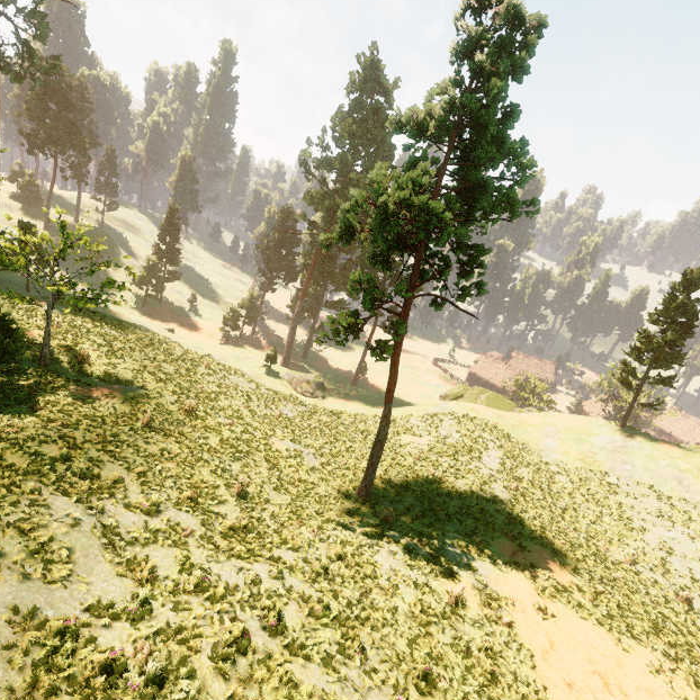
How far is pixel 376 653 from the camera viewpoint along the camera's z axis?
9.13m

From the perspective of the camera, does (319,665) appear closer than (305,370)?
Yes

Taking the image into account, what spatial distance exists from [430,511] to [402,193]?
1594 cm

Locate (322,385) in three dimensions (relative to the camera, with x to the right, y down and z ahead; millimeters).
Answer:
(-3473, 4436, 44886)

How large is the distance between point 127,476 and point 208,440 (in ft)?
17.3

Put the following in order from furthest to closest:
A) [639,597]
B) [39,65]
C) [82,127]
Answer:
[82,127]
[39,65]
[639,597]

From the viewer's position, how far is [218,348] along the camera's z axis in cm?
5265

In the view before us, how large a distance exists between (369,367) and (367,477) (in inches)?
2270

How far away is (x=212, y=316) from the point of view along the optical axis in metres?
71.2

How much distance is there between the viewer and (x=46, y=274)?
1664 cm

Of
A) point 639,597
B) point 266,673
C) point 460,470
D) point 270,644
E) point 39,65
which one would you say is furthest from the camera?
point 39,65

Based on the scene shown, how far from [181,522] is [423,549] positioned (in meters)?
9.98

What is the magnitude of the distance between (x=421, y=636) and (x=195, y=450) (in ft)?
35.8

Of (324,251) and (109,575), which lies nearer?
(109,575)

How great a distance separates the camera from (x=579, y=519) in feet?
81.8

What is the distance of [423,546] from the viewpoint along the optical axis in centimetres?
1578

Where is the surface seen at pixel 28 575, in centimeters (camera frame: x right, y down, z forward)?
(-630, 442, 698)

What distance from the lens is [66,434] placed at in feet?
41.1

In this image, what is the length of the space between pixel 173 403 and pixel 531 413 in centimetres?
3785

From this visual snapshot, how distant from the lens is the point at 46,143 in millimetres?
51081

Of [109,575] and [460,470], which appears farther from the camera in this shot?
[460,470]

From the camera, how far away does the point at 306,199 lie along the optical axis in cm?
5273

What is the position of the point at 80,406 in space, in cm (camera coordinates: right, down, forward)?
(-1155, 244, 1533)
